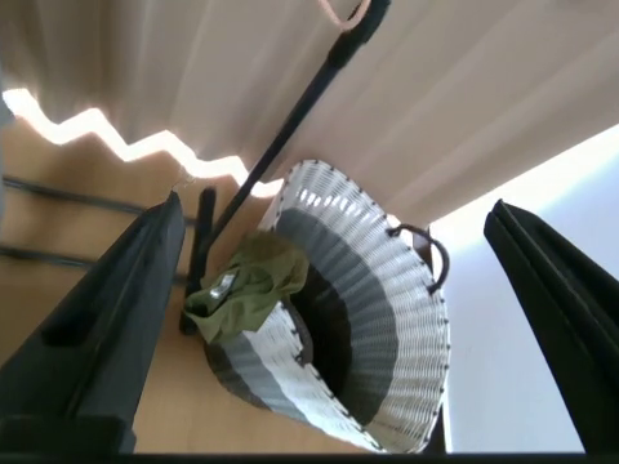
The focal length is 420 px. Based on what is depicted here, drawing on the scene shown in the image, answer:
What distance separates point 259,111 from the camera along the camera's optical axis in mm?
896

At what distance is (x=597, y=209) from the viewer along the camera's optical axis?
0.900m

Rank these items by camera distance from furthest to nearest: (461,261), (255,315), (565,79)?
1. (461,261)
2. (565,79)
3. (255,315)

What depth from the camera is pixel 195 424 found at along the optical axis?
0.890 m

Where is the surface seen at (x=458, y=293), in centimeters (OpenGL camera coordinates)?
(40.9, -16.8, -113.6)

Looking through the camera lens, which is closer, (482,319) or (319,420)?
(319,420)

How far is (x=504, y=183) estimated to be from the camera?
43.66 inches

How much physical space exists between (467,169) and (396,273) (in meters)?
0.465

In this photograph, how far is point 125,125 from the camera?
93.6 centimetres

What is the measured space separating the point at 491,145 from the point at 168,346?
898 millimetres

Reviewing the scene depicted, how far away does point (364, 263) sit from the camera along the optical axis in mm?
867

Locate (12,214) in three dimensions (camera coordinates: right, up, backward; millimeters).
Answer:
(-605, 35, -837)

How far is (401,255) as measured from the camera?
0.782 metres

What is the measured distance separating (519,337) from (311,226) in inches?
21.96

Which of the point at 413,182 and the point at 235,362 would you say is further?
the point at 413,182

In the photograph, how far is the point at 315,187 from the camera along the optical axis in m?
0.755

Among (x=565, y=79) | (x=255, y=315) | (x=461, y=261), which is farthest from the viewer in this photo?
(x=461, y=261)

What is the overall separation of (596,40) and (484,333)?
679 mm

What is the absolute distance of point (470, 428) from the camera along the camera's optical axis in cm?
102.0

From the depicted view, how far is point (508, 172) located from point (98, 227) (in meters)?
1.008

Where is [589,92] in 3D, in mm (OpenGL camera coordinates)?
(577, 287, -845)

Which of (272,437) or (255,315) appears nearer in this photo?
(255,315)

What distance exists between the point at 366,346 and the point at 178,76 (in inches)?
26.85
